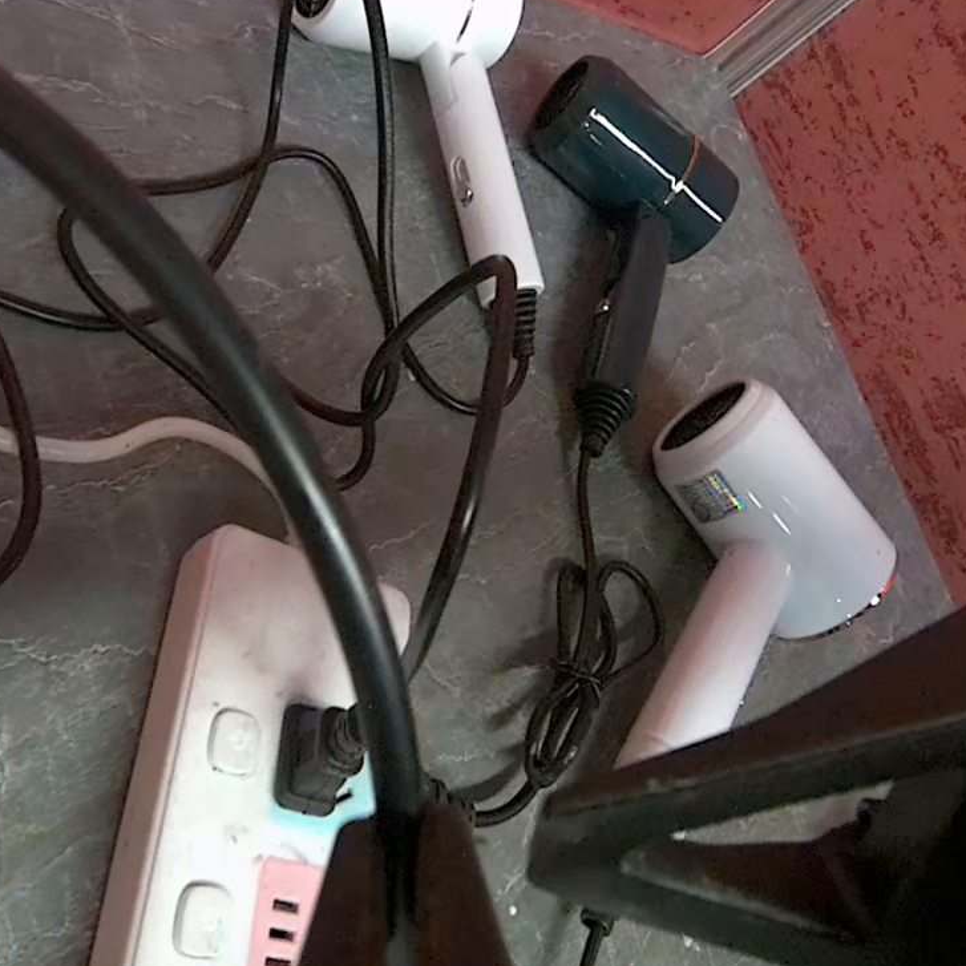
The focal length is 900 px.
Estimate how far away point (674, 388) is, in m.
0.54
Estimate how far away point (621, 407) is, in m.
0.45
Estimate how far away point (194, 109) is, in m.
0.40
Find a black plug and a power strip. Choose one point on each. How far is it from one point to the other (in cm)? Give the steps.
Black plug: pixel (323, 742), depth ≈ 25.3 cm
Power strip: pixel (217, 864), depth ≈ 24.2 cm
Difference in the image plane ≈ 3.8 cm
Depth difference = 25.3 − 24.2 = 1.1 cm
Total distance = √(difference in the image plane² + depth difference²) = √(3.8² + 1.1²) = 4.0 cm
